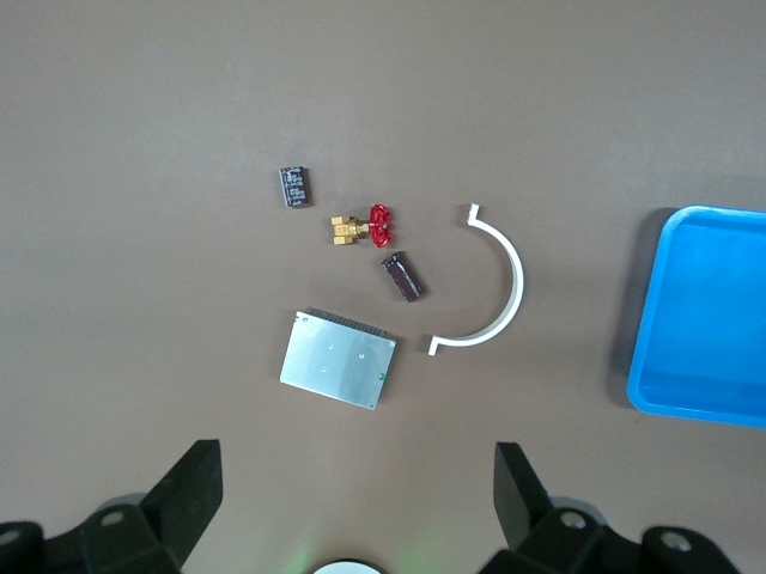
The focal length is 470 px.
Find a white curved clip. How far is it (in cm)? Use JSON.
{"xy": [472, 340], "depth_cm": 58.9}
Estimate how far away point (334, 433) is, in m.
0.650
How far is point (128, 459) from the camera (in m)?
0.677
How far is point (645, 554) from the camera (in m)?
0.096
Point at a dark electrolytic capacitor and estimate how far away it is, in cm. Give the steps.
Pixel: (397, 266)
Endpoints: (391, 256), (417, 298)
Apparent size = √((417 − 391)² + (298 − 256)²) = 49 px
Physical size ≈ 6.1 cm
Distance = focal length × physical size / apparent size = 470 × 6.1 / 49 = 58.5 cm
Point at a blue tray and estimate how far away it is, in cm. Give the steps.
Pixel: (698, 367)
Endpoints: (695, 417), (718, 208)
Apparent size = √((718 − 695)² + (417 − 208)²) = 210 px
Physical size ≈ 25.9 cm
Distance = focal length × physical size / apparent size = 470 × 25.9 / 210 = 58.0 cm
